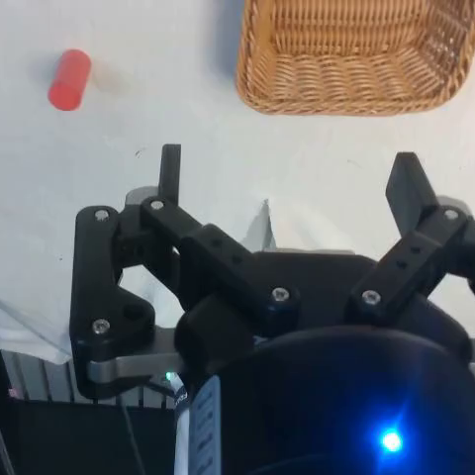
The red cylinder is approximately 30 mm in width.
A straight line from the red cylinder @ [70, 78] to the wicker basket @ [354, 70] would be 255 mm long.
